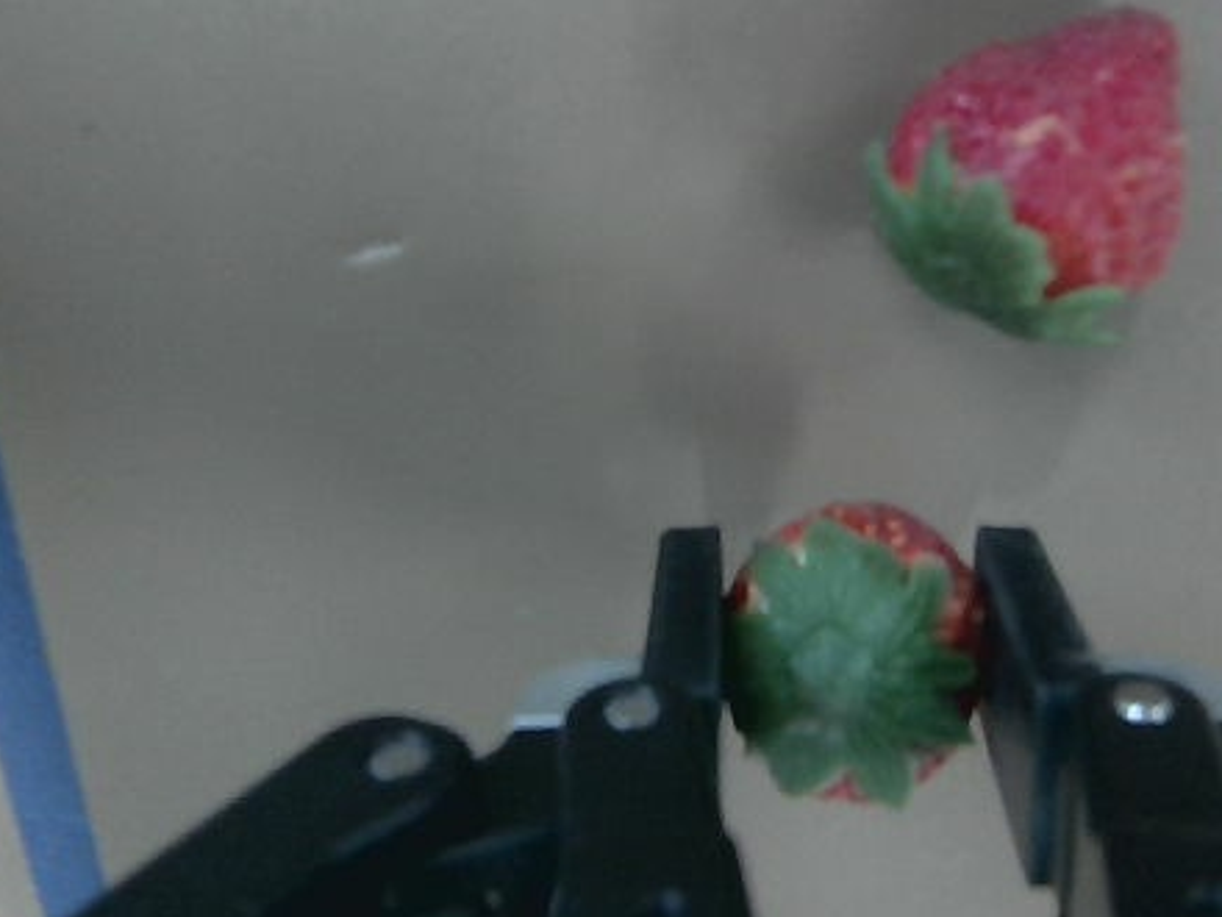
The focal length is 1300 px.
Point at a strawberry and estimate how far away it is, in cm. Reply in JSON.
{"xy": [1028, 179], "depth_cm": 12.3}
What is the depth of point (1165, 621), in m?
0.186
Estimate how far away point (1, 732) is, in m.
0.171
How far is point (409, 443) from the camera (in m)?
0.159
